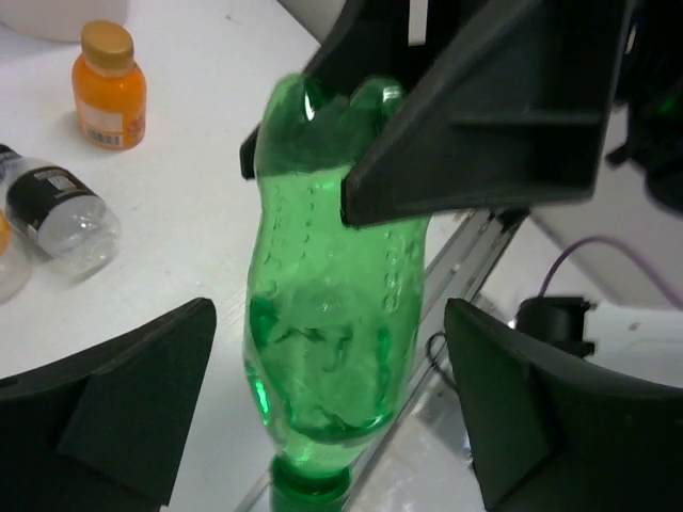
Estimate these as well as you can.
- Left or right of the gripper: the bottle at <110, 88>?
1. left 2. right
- 1.
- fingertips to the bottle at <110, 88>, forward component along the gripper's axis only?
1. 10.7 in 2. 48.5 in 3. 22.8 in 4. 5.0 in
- 1.
